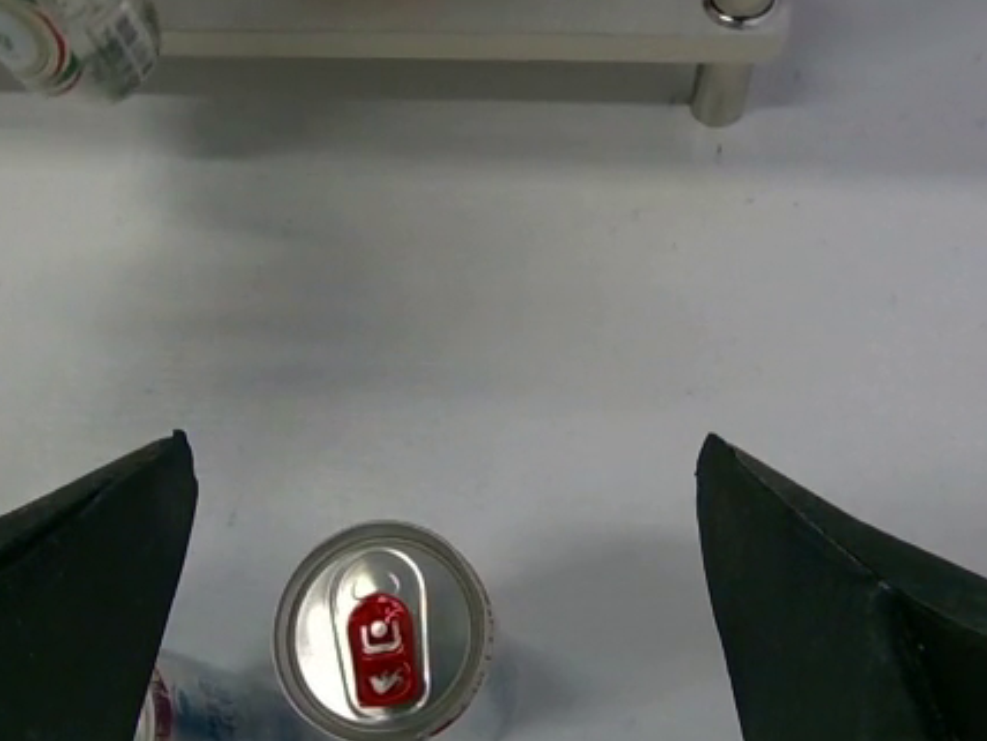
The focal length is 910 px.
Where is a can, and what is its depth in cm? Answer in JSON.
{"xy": [386, 622], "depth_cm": 21.2}
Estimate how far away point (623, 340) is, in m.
0.385
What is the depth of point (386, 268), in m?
0.410
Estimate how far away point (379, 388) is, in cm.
38.5
